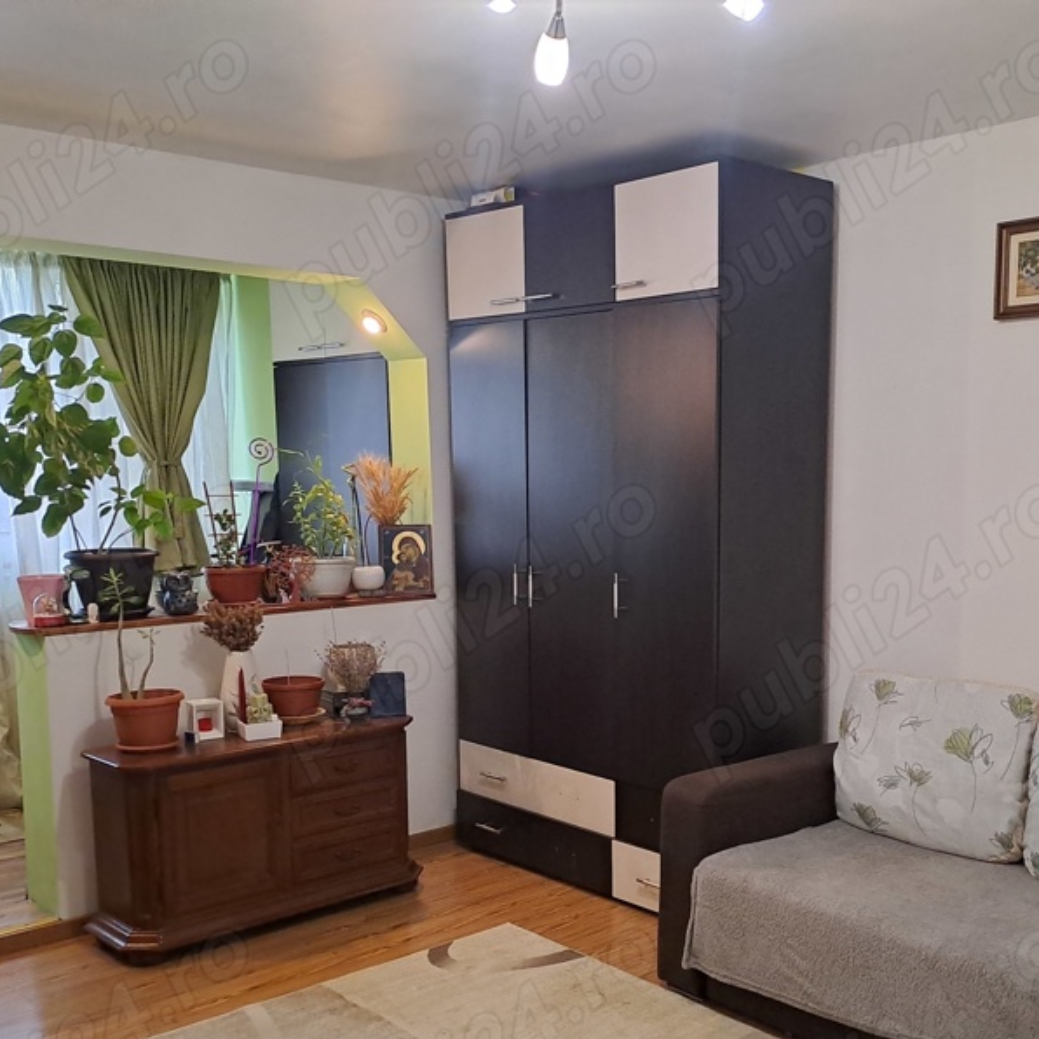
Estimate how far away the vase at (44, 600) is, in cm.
402.5
